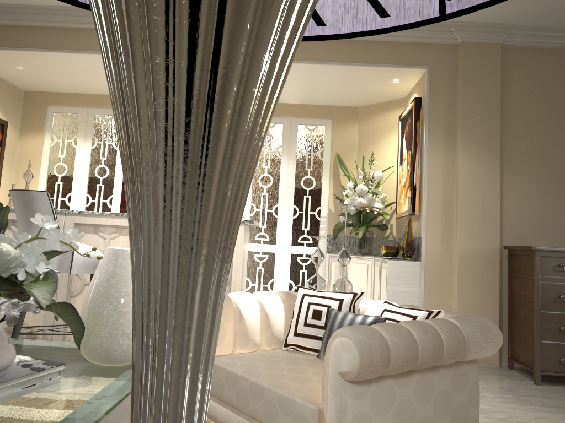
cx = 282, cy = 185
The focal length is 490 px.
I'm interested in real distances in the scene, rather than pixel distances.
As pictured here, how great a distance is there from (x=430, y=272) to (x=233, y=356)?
2.09 m

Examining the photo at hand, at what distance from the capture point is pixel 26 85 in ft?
15.1

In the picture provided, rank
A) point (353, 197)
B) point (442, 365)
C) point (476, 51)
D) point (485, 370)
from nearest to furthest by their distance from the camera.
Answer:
1. point (442, 365)
2. point (485, 370)
3. point (476, 51)
4. point (353, 197)

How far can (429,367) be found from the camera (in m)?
1.39

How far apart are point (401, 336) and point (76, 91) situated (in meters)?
4.33

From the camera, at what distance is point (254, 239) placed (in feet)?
14.9

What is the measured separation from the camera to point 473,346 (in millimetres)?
1435

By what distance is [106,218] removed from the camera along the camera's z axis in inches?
120

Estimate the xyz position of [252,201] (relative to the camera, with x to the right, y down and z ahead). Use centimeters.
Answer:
(-28, 15, 459)

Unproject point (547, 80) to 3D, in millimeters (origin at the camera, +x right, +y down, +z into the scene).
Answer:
(1911, -762, 3530)

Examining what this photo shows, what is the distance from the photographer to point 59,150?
4696mm

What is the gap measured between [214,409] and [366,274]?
105 inches

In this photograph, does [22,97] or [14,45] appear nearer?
[14,45]

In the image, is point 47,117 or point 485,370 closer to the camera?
point 485,370

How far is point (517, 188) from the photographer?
3443mm

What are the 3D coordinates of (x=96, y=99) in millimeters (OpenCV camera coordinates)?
(-1804, -834, 4733)

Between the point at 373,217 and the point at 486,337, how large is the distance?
2662mm

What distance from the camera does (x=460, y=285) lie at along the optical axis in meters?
3.32

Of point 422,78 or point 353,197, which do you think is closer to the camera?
point 422,78

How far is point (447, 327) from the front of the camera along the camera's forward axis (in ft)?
4.57

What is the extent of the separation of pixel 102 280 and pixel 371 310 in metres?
0.95

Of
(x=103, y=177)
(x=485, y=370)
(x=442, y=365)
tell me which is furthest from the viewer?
(x=103, y=177)

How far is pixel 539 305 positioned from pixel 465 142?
1171 mm
